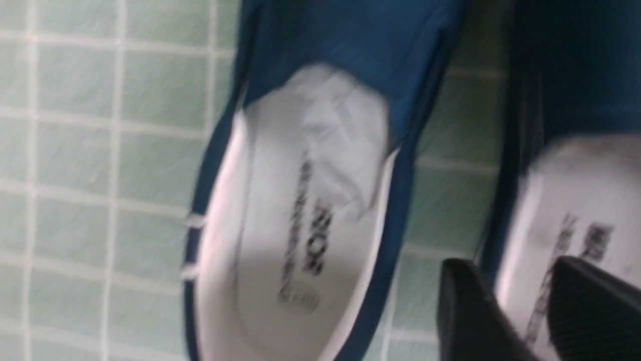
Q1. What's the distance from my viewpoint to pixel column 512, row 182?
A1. 0.194 meters

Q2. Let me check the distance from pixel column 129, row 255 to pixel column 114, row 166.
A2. 0.046 meters

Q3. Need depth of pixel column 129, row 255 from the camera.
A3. 0.235 meters

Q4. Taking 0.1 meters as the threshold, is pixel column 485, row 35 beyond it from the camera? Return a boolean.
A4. true

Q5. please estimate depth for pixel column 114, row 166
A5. 0.232 meters

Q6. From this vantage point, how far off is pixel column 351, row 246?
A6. 0.189 meters

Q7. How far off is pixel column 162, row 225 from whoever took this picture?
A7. 0.230 meters

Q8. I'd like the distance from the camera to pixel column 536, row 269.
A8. 0.196 meters

